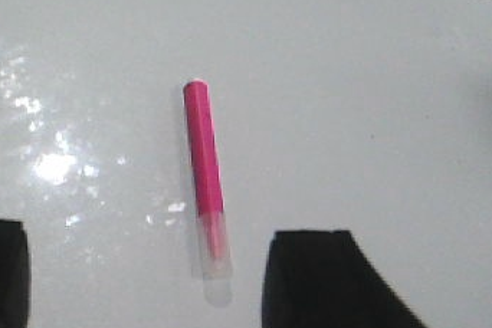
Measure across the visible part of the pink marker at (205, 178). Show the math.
Physical size ≈ 12.3 cm
Edges: (193, 81), (218, 277)
Apparent size = √((218 − 193)² + (277 − 81)²) = 198 px
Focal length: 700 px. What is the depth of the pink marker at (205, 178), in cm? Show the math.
Depth = focal length × physical size / apparent size = 700 × 12.3 / 198 = 43.5 cm
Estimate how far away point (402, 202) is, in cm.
42.7
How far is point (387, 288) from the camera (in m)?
0.098
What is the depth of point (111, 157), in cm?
42.7
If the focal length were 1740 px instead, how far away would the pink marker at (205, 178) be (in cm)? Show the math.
Depth = focal length × physical size / apparent size = 1740 × 12.3 / 198 = 108.1 cm
